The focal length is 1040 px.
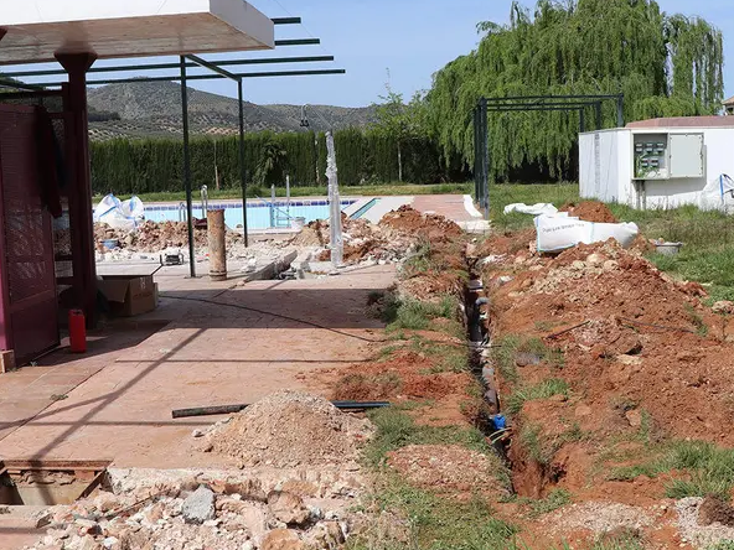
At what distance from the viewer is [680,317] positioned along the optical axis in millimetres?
9931

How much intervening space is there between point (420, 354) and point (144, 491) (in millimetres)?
4075

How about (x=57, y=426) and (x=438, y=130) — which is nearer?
(x=57, y=426)

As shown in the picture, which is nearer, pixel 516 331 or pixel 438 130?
pixel 516 331

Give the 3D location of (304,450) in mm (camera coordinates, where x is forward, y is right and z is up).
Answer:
(6215, -373, -1051)

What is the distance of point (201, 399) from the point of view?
7.84 m

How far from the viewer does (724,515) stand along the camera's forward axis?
16.0ft

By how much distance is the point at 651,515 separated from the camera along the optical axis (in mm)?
5074

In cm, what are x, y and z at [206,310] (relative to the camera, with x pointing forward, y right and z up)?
(1219, -187, -41)

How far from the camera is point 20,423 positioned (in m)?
7.42

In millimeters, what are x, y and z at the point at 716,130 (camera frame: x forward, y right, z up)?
(22414, 7633, 3159)

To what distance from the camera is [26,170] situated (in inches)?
393

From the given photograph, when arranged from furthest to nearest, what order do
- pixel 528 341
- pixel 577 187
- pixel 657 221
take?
pixel 577 187, pixel 657 221, pixel 528 341

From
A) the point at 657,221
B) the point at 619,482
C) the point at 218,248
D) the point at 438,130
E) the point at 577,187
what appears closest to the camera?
the point at 619,482

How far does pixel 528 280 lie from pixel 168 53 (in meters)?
5.10

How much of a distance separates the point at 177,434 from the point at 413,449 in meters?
1.65

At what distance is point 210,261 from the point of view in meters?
15.9

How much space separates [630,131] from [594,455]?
17.1 meters

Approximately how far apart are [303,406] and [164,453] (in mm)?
901

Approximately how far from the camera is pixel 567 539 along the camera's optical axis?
4789mm

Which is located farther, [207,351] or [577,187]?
[577,187]

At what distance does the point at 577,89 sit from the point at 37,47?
961 inches

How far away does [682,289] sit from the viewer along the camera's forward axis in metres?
11.5
